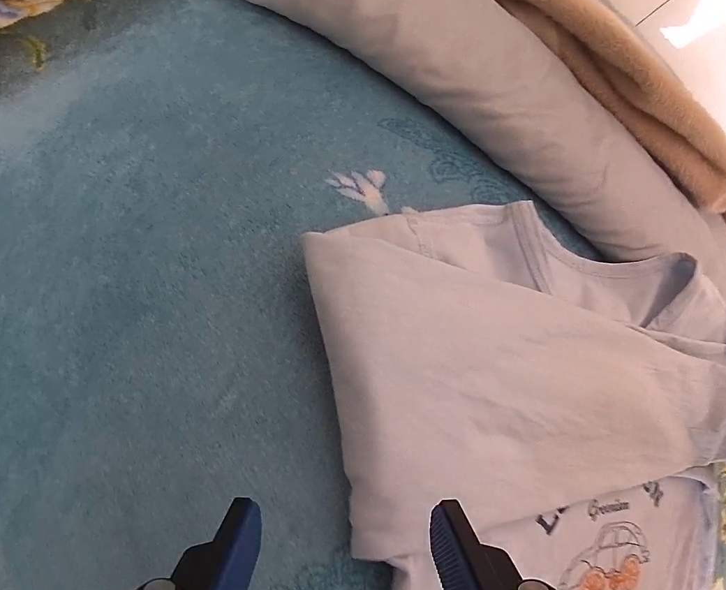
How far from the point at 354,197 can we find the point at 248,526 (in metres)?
0.170

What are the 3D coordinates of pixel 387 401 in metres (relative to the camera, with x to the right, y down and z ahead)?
(0.010, 0.042, 0.167)

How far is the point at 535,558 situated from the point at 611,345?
134mm

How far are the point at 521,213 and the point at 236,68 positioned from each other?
0.191 m

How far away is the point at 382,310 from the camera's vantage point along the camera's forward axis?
17.8cm

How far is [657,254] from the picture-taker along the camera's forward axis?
0.897 feet

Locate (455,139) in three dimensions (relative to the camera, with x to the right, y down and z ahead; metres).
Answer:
(0.061, -0.107, 0.273)

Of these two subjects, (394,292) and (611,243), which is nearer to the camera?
(394,292)

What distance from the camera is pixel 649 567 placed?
0.704ft

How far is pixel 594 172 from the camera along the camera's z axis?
25.6cm

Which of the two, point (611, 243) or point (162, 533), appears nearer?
point (162, 533)

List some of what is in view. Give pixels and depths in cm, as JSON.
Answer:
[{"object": "pale blue T-shirt", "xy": [481, 351], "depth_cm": 19.2}, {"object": "bed", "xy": [55, 323], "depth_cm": 14.3}]

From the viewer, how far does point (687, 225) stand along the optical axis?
0.970 feet

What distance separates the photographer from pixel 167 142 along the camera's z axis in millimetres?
196

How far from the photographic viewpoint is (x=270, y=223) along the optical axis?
19.7 cm

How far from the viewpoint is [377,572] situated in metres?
0.154

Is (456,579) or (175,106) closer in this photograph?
(456,579)

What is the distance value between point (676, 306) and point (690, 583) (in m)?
0.238
